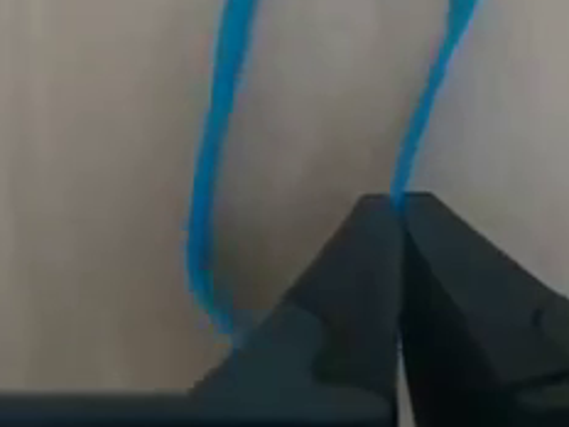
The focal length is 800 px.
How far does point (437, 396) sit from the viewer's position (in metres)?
0.082

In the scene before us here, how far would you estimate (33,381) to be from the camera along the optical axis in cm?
11.2

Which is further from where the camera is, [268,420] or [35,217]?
[35,217]

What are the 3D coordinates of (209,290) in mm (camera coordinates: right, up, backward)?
(-10, -10, -110)

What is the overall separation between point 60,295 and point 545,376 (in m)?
0.069

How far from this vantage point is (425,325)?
84 mm

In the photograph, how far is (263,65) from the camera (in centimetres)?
10.8

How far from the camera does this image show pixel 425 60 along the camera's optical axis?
10.7cm

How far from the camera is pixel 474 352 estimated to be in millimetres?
69

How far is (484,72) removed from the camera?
107 mm

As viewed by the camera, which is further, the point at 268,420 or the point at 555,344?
the point at 555,344

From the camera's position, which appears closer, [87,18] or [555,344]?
[555,344]

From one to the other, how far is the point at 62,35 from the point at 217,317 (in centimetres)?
4.4

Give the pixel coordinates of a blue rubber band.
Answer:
(324, 50)

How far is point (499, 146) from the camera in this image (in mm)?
108

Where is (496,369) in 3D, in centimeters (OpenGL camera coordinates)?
(1.7, -1.2, -6.5)

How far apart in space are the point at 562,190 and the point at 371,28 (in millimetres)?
34
